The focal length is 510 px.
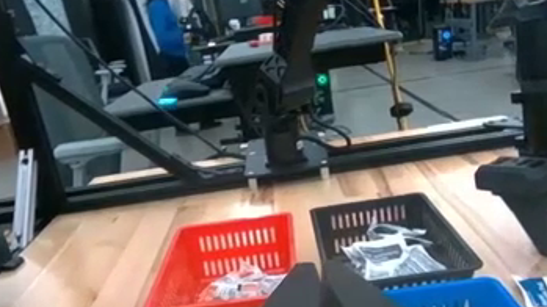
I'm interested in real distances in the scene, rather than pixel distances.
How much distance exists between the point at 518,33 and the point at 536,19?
2.0 cm

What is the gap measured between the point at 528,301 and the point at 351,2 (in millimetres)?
1272

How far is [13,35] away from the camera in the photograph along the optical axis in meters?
0.680

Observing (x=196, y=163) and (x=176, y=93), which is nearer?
(x=196, y=163)

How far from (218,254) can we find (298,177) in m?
0.290

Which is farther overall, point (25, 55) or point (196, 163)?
point (196, 163)

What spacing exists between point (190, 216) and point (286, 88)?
216 millimetres

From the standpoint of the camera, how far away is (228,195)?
736mm

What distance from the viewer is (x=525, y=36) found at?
42.2cm

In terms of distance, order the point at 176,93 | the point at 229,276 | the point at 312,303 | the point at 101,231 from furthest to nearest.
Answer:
the point at 176,93, the point at 101,231, the point at 229,276, the point at 312,303

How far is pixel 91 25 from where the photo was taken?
4.542 m

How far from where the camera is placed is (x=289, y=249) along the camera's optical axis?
44.6cm

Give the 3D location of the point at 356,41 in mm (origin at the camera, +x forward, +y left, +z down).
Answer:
(1240, -199, -265)

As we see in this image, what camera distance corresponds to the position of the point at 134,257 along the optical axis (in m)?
0.582

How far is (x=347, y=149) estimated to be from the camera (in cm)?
81.1

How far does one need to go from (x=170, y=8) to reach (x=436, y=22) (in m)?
2.273

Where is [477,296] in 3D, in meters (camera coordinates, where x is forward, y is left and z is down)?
(0.322, -0.132, 0.093)

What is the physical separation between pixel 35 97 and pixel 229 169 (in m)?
0.290

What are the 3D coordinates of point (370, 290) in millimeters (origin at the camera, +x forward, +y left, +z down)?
(87, -17, 24)

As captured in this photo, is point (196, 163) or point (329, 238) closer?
point (329, 238)

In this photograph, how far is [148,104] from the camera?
4.054ft

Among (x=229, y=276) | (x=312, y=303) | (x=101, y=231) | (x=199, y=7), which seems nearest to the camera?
(x=312, y=303)

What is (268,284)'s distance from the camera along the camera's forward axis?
0.442 meters
